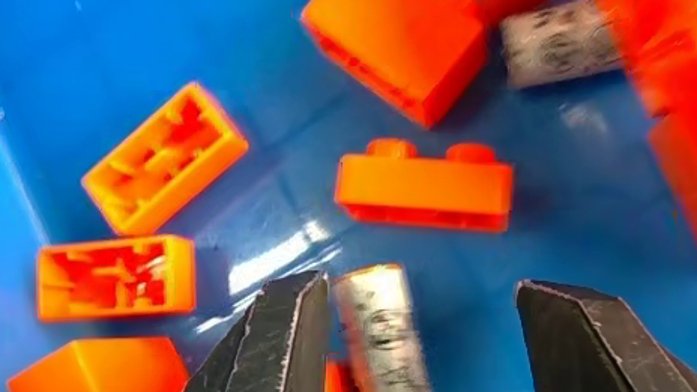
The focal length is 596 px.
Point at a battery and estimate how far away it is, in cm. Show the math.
Location: (391, 365)
Edges: (358, 388), (425, 372)
Size in the image = √((425 - 358)² + (388 - 372)²) = 69 px
True size ≈ 1.2 cm
Distance = focal length × true size / size in the image = 596 × 1.2 / 69 = 10.4 cm
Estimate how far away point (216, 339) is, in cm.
12.4
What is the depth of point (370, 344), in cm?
10.6
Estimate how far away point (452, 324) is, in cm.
11.4
